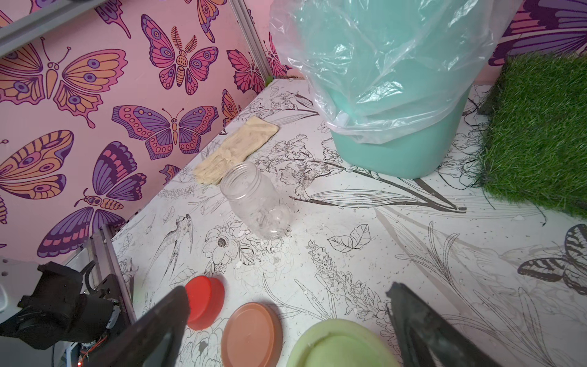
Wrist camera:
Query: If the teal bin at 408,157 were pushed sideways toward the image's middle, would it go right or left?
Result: left
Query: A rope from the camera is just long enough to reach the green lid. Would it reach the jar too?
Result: no
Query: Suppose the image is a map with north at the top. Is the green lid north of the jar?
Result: no
